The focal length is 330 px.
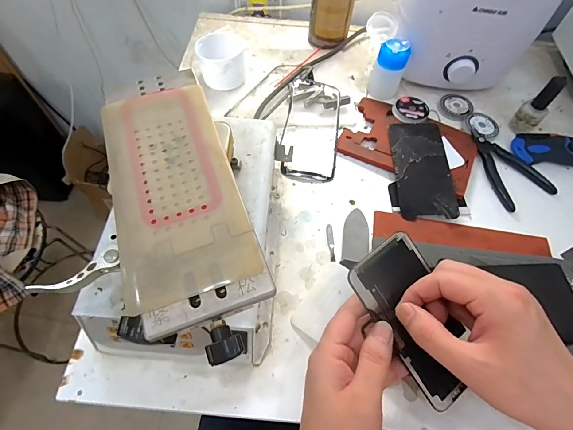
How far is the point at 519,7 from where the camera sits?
38.1 centimetres

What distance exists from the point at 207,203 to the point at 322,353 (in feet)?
0.46

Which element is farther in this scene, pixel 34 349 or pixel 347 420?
pixel 34 349

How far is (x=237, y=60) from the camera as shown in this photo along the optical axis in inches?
17.49

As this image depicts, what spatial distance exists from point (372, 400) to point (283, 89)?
39.3cm

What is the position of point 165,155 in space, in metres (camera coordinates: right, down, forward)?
(-0.085, -0.042, 0.231)

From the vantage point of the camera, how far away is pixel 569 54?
491 millimetres

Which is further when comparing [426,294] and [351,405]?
[426,294]

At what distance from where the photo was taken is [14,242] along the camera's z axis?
65.0cm

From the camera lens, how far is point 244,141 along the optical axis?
32.9 centimetres

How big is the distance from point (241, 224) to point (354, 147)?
0.874 ft

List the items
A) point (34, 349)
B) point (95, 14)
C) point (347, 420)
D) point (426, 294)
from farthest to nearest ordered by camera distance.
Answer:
1. point (34, 349)
2. point (95, 14)
3. point (426, 294)
4. point (347, 420)

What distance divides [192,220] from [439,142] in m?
0.34

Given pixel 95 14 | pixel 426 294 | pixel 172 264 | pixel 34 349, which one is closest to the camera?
pixel 172 264

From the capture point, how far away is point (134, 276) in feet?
0.62

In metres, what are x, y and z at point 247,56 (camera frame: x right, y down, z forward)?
(-0.060, -0.243, 0.506)

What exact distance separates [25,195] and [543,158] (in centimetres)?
95.0

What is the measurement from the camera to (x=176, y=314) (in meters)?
0.18

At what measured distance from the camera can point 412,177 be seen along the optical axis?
1.309 feet

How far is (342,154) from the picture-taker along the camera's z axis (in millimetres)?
430

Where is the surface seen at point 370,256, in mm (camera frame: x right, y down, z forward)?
(69, 34, 273)

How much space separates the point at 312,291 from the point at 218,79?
310 mm

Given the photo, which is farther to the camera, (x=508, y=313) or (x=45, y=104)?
(x=45, y=104)
